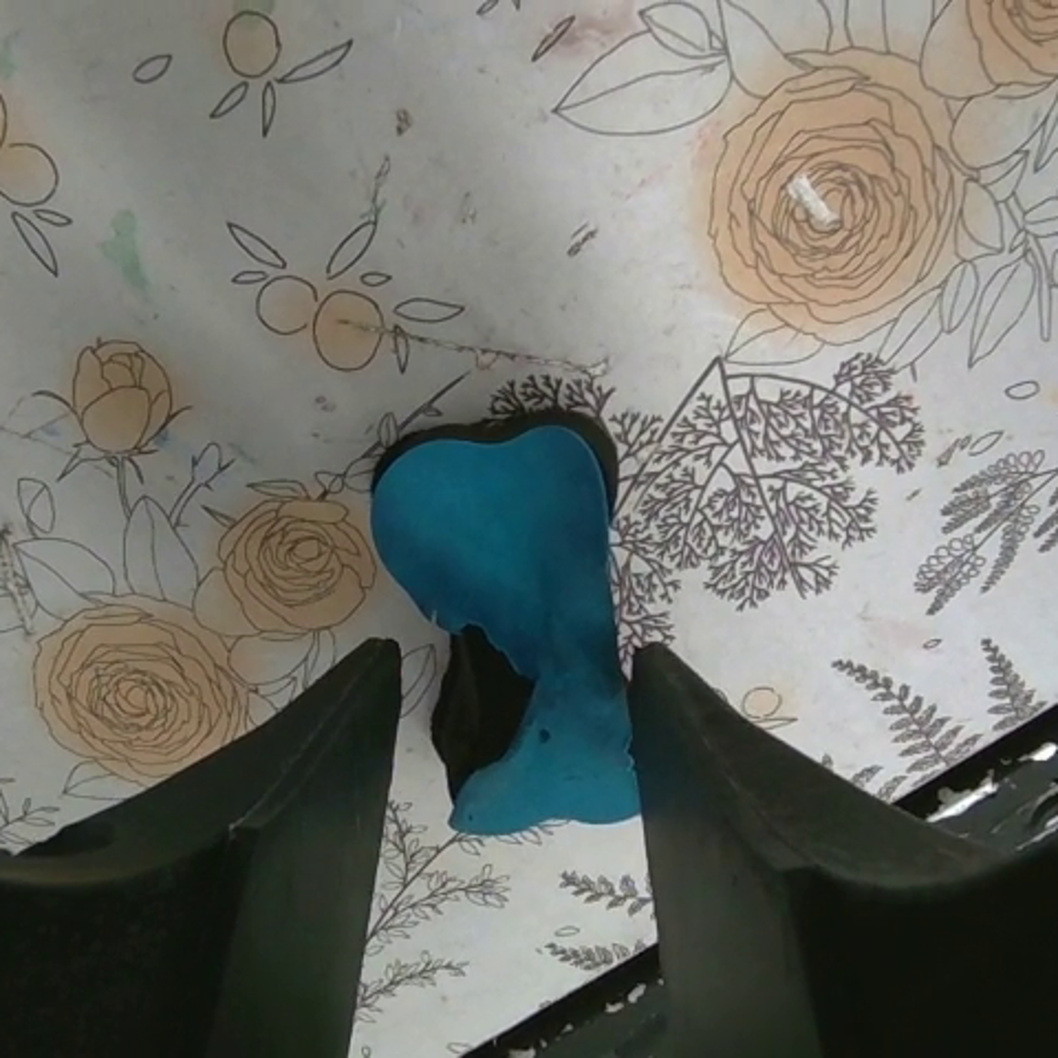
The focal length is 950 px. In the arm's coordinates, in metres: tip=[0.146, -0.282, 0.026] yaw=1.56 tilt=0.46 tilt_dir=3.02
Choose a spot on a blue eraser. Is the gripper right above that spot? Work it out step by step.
Blue eraser: at (508, 574)
Spot straight below the gripper: (513, 661)
Error right in the picture ≈ -0.001 m
Error up in the picture ≈ 0.014 m
Picture right, in the arm's axes = (cos(yaw), sin(yaw)) = (cos(1.56), sin(1.56)) = (0.011, 1.000)
Picture up, in the arm's axes = (-sin(yaw), cos(yaw)) = (-1.000, 0.011)
Move = error right × picture right + error up × picture up = -0.001 × (0.011, 1.000) + 0.014 × (-1.000, 0.011) = (-0.014, -0.001) m
New position = tip + move = (0.146, -0.282) + (-0.014, -0.001) = (0.132, -0.283) m
Distance to move = √((-0.014)² + (-0.001)²) = 0.014 m
Lined up (within 0.02 m)? 0.014 < 0.02, so yes
